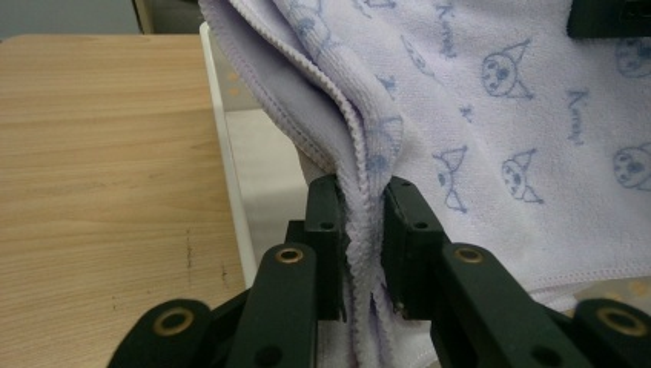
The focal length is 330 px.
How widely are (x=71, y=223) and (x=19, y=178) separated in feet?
0.188

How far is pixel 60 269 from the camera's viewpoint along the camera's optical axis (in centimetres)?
20.2

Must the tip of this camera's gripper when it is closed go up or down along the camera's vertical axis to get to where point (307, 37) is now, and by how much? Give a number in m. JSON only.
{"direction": "up", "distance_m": 0.050}

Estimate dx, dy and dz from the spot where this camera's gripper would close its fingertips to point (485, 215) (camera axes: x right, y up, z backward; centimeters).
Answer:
(6.1, -0.6, -3.4)

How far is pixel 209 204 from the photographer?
0.813ft

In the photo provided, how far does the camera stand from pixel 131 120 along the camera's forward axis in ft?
0.940

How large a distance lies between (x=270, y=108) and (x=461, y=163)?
0.286ft

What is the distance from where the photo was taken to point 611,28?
139mm

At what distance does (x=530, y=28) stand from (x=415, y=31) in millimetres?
58

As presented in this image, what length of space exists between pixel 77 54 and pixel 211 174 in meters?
0.205

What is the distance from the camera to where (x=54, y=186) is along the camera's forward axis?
0.235 meters

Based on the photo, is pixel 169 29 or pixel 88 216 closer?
pixel 88 216

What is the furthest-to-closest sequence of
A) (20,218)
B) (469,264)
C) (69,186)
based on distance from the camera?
(69,186) → (20,218) → (469,264)

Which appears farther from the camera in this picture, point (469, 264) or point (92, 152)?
point (92, 152)

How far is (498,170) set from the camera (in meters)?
0.161

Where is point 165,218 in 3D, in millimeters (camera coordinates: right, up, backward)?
(-114, -24, -235)

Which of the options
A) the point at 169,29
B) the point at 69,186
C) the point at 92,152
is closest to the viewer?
the point at 69,186

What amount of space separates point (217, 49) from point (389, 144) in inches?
8.62

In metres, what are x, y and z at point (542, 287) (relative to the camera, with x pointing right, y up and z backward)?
(0.100, -0.047, -0.152)

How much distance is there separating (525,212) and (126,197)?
25.5cm

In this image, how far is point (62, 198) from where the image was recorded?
23.1cm

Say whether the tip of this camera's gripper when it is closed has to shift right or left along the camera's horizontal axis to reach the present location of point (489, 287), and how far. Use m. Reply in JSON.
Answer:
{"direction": "right", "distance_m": 0.020}

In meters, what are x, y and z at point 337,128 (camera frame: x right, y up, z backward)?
(0.003, 0.016, -0.094)

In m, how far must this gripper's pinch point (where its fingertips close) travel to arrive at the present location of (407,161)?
0.025

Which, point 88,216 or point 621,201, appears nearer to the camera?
point 621,201

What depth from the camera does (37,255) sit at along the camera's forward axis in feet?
0.672

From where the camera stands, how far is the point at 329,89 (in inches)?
3.64
